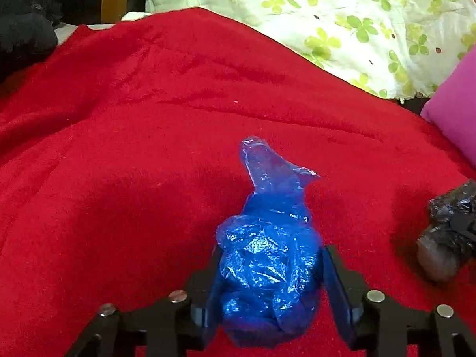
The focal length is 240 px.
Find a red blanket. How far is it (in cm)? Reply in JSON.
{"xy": [101, 173], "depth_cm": 17.4}
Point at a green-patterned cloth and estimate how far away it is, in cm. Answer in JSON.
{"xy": [384, 2], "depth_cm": 53.4}
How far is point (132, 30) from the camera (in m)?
0.261
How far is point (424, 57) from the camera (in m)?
0.557
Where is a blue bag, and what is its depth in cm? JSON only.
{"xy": [270, 267], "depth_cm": 9.8}
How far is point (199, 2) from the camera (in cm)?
55.0
